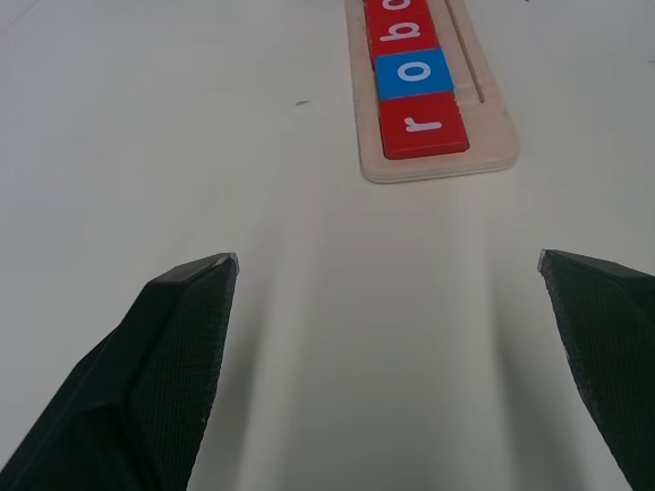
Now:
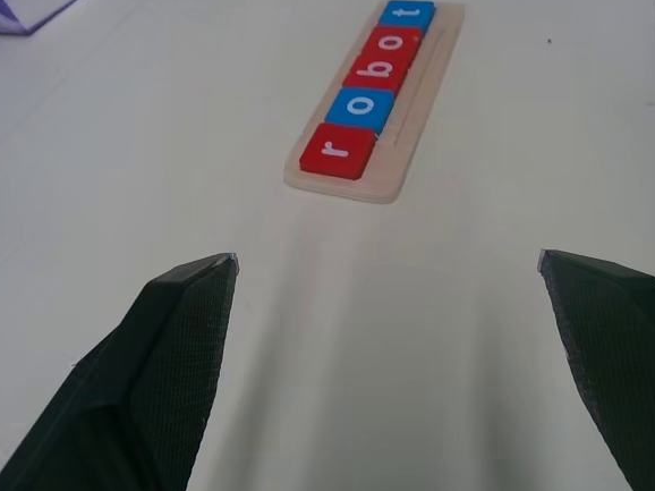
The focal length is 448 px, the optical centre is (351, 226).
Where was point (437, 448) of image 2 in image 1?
[585, 443]
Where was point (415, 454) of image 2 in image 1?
[561, 457]
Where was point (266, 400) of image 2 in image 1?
[354, 432]
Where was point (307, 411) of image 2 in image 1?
[410, 433]
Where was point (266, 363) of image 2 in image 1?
[339, 385]
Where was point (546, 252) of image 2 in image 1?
on the gripper
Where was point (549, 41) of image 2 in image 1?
out of view
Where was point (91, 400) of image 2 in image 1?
on the gripper
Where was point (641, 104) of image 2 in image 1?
out of view
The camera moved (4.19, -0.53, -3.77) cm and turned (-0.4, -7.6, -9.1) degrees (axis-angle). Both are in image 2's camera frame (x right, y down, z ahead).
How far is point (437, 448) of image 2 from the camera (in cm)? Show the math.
Match in image 1: (585, 443)
Lens distortion: small
Corrected for the turn = (585, 443) rotated by (0.4, 7.6, 9.1) degrees = (624, 498)
Shift in x = 624 - 437 = 187 px
Pixels from centre = 624 - 351 = 273 px
Depth = (focal length × move right - pixels from centre × move ahead) / shift = (448 × 4.19 - 273 × (-3.77)) / 187 = (1877.12 - (-1029.21)) / 187 = 2906.33 / 187 = 15.5 cm
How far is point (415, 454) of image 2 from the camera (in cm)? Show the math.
Match in image 1: (561, 457)
Lens distortion: small
Corrected for the turn = (561, 457) rotated by (0.4, 7.6, 9.1) degrees = (594, 506)
Shift in x = 594 - 415 = 179 px
Pixels from centre = 594 - 351 = 243 px
Depth = (focal length × move right - pixels from centre × move ahead) / shift = (448 × 4.19 - 243 × (-3.77)) / 179 = (1877.12 - (-916.11)) / 179 = 2793.23 / 179 = 15.6 cm
